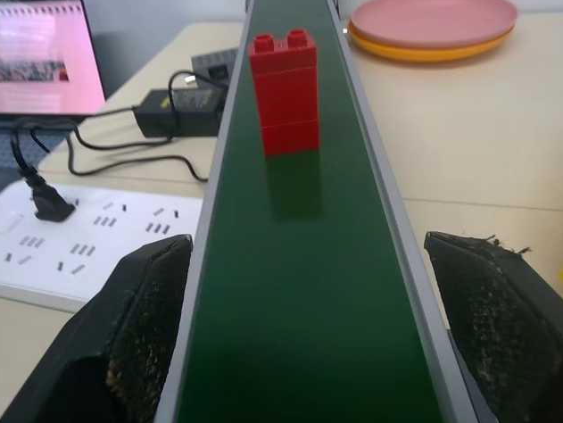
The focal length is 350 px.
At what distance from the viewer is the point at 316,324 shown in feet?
0.39

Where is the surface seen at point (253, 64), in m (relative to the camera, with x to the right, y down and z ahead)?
(-0.013, -0.068, 0.163)

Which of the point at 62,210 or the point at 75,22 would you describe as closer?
the point at 62,210

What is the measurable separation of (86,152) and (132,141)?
0.164 feet

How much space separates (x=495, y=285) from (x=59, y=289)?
0.798 ft

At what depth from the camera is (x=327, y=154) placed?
0.617 ft

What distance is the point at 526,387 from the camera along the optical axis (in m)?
0.06

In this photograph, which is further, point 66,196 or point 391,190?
point 66,196

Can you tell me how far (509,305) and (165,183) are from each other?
300 millimetres

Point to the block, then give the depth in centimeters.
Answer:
[285, 96], 17.0 centimeters

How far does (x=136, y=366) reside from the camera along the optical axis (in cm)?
6.4

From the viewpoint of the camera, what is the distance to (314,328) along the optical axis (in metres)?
0.12

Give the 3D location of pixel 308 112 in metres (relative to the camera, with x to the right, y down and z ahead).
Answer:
(0.013, -0.049, 0.174)

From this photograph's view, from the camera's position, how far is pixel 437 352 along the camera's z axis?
0.351 ft

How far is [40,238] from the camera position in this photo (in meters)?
0.26

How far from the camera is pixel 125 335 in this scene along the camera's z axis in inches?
2.37

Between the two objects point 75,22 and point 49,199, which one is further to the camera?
point 75,22

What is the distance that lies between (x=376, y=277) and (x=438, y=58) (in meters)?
0.36
